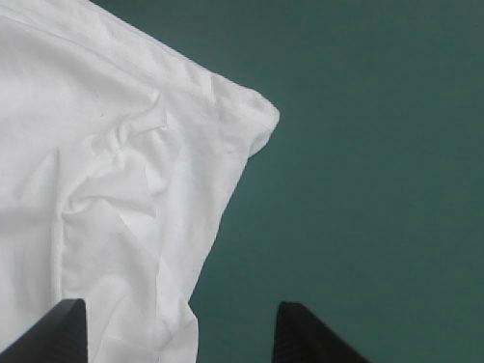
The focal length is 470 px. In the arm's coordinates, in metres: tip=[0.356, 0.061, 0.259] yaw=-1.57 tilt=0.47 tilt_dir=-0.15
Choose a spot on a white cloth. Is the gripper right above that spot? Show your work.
White cloth: pixel (58, 158)
Going straight down, the gripper lands at: (157, 291)
Offset right in the image ≈ -0.060 m
Offset up in the image ≈ 0.076 m
Image right, in the arm's axes = (cos(yaw), sin(yaw)) = (cos(-1.57), sin(-1.57)) = (0.001, -1.000)
Image up, in the arm's axes = (-sin(yaw), cos(yaw)) = (1.000, 0.001)
Move = offset right × image right + offset up × image up = -0.060 × (0.001, -1.000) + 0.076 × (1.000, 0.001) = (0.076, 0.060) m
Target = tip + move = (0.356, 0.061) + (0.076, 0.060) = (0.432, 0.121) m
Distance to move = √(0.076² + 0.060²) = 0.097 m
Lined up (within 0.02 m)? 0.097 ≥ 0.02, so no
